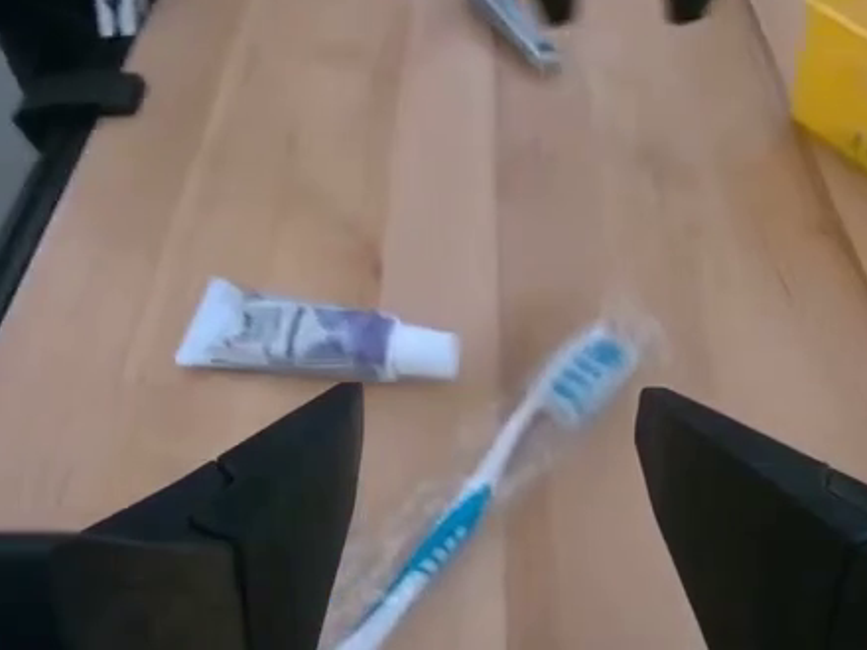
**Question:** If the ribbed white cap at 422,355 tows the white tube at 255,331 behind it, which way is the pair heading in the image, left or right?
**Answer:** right

**Question:** Camera's view: is rightward or leftward the way to push the white tube at 255,331 so it ends up touching the ribbed white cap at 422,355?
**Answer:** rightward

